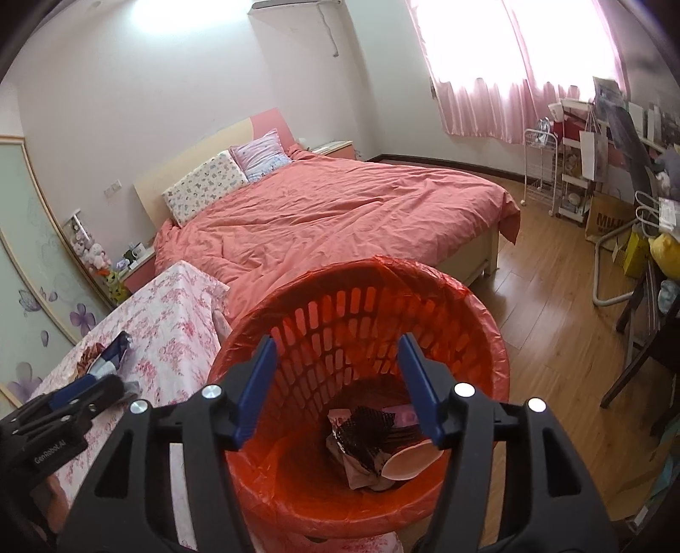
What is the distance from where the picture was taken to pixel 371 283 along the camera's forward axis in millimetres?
302

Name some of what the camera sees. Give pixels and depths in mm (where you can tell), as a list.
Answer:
- chair (627,134)
- orange basket (467,297): 214 mm

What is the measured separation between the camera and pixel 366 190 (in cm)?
109.5

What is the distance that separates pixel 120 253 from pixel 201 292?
2124mm

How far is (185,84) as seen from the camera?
1.513 meters

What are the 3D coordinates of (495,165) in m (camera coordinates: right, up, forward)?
(1.413, 1.009, 1.879)

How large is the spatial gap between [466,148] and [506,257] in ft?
4.591

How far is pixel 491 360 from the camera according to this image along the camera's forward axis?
16.7 cm

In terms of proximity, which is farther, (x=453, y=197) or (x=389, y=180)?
(x=389, y=180)

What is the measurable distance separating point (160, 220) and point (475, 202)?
7.321ft

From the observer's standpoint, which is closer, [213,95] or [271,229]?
[271,229]

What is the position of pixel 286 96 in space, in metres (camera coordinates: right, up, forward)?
(-0.508, 1.785, 2.081)

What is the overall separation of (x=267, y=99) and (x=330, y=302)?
2.496m

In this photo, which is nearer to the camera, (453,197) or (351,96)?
(453,197)

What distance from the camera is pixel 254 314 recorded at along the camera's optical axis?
286mm

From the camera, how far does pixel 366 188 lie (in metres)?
1.137

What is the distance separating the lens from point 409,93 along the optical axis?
2.086 metres

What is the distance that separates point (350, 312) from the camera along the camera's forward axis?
33.6cm
